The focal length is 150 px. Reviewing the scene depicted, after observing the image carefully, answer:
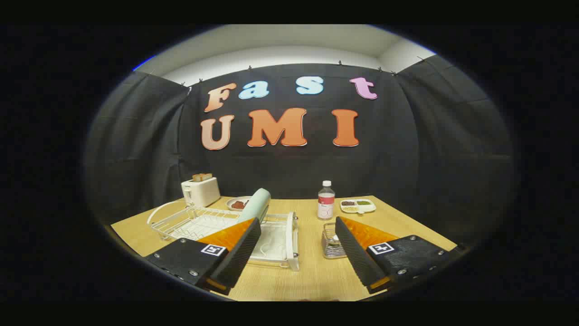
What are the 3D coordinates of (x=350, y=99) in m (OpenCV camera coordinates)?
(0.337, -0.460, 0.727)

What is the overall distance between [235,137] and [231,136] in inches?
1.20

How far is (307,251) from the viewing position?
0.341 meters

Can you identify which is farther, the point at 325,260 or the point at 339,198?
the point at 339,198

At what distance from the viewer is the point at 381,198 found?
75.1 cm

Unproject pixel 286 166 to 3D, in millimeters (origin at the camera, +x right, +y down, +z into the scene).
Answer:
(-35, -16, 789)

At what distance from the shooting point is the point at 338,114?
2.434 feet

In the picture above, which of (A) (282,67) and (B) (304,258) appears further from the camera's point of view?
(A) (282,67)

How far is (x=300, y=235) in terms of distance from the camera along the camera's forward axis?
438 mm

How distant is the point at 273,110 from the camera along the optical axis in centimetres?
77.0

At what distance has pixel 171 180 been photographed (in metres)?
0.797

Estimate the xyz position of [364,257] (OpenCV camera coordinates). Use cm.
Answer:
(4.3, 6.0, 6.5)

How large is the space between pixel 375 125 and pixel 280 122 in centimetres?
54.6

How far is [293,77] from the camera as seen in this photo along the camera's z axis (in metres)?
0.742

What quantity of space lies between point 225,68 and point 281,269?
54.20 inches

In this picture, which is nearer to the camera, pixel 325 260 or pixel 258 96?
pixel 325 260

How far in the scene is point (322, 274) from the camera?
0.243 m

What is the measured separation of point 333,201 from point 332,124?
484 millimetres

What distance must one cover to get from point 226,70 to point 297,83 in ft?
1.939

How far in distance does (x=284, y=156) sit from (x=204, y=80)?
964mm

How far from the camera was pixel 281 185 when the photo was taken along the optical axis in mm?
799
